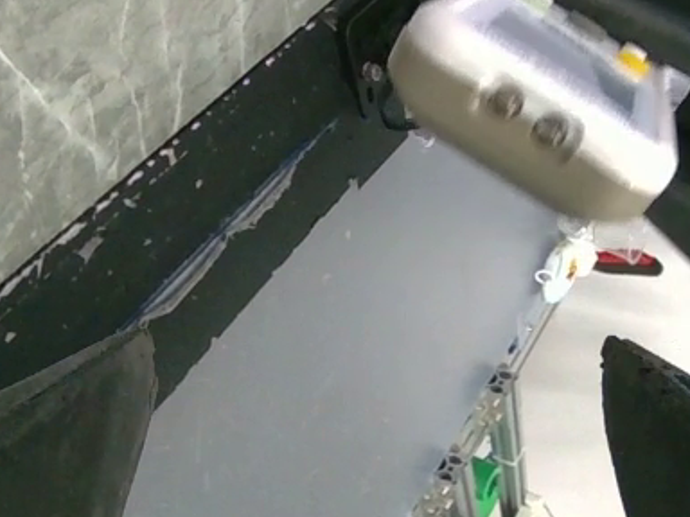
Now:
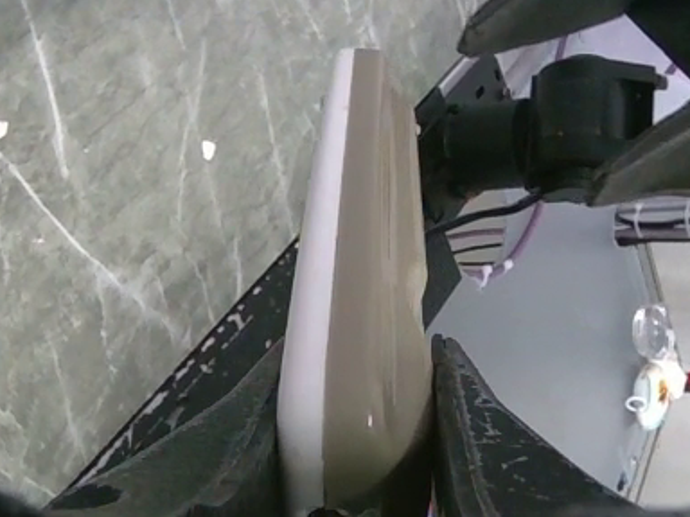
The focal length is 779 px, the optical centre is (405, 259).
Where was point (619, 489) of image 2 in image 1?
[509, 351]
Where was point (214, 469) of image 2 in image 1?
on the gripper
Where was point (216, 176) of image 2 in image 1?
out of view
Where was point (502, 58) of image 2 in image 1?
out of view
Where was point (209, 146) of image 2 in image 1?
out of view
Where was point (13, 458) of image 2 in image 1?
out of view
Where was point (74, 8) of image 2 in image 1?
out of view
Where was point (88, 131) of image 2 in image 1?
out of view
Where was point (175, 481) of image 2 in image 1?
on the gripper
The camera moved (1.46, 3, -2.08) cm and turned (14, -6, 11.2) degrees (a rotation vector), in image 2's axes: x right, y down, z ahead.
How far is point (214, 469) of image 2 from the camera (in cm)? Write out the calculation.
Same point in image 1: it moves with the camera, so can't triangulate
Depth: about 8.3 cm
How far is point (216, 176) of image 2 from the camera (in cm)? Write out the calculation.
Same point in image 1: out of view, so can't triangulate
Depth: about 39.7 cm
